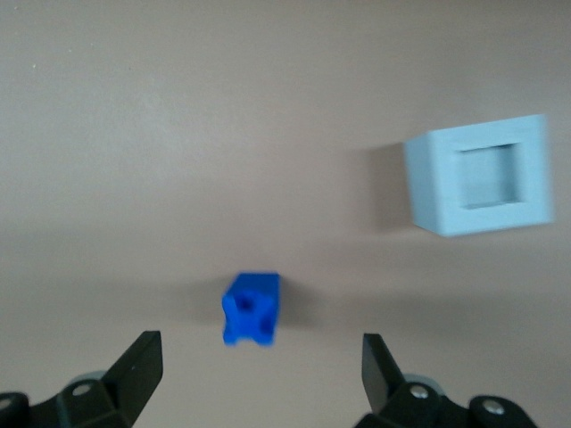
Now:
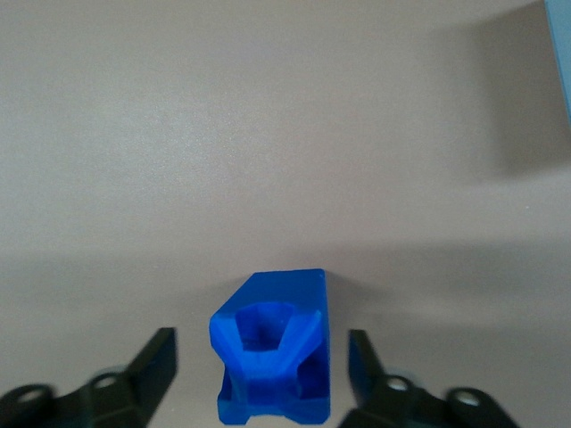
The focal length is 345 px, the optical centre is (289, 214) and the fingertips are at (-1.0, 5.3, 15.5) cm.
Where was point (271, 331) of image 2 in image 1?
[250, 304]
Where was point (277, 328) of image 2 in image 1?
[252, 302]
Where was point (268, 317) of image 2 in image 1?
[248, 297]
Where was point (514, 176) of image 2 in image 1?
[382, 232]
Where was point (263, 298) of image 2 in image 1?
[246, 288]
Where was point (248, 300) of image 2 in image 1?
[240, 289]
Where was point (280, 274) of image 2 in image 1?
[256, 275]
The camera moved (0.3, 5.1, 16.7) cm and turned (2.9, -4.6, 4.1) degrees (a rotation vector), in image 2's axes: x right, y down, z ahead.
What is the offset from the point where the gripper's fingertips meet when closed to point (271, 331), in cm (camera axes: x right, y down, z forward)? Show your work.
Match in image 1: (250, 304)
Lens distortion: small, but there's too little parallax to triangulate reliably
Estimated depth ≈ 14.1 cm
Right of the camera = (x − centre x) × depth / focal length = (271 − 289) × 14.1 / 345 = -0.7 cm
Down from the camera = (y − centre y) × depth / focal length = (331 − 214) × 14.1 / 345 = 4.8 cm
From the fingertips = (right, down, depth) − fingertips = (-0.7, 4.8, 14.1) − (-1.0, 5.3, 15.5) = (0.3, -0.5, -1.4) cm
Is that point where the fingertips would close? yes
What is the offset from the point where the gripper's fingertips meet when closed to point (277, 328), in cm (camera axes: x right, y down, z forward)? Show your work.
Match in image 1: (252, 302)
Lens distortion: small
With the camera's turn undone = (252, 302) rotated by (-2.9, 4.6, -4.1) degrees = (287, 322)
Shift in x = 287 − 277 = 10 px
Pixels from centre = 287 − 289 = -2 px
Depth = (focal length × move right − pixels from centre × move ahead) / shift = (345 × 0.3 − (-2) × 16.7) / 10 = (103.5 − (-33.4)) / 10 = 136.9 / 10 = 13.7 cm
Right of the camera = (x − centre x) × depth / focal length = (277 − 289) × 13.7 / 345 = -0.5 cm
Down from the camera = (y − centre y) × depth / focal length = (328 − 214) × 13.7 / 345 = 4.5 cm
From the fingertips = (right, down, depth) − fingertips = (-0.5, 4.5, 13.7) − (-1.0, 5.3, 15.5) = (0.5, -0.8, -1.8) cm
Is that point where the fingertips would close? yes
